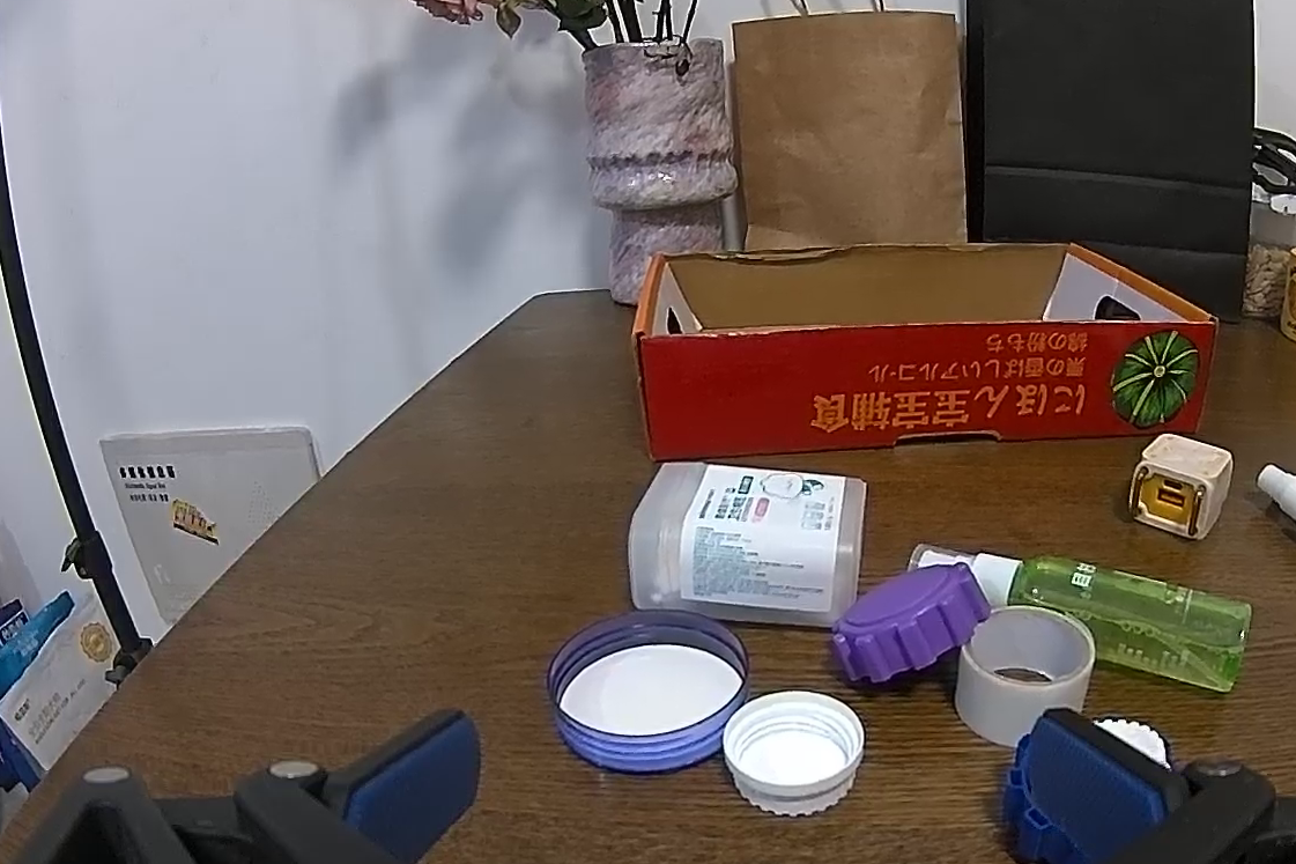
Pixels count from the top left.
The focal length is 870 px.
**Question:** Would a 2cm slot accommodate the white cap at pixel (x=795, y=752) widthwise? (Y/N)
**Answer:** N

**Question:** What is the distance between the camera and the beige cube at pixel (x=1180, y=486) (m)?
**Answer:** 0.362m

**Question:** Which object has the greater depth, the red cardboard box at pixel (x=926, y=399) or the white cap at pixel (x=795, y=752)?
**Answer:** the red cardboard box

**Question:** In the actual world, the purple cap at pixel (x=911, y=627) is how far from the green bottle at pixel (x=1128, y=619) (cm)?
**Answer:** 8.1cm

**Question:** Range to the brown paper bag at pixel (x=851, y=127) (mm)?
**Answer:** 719mm

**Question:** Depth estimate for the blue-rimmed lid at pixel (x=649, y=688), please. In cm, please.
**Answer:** 29.0cm

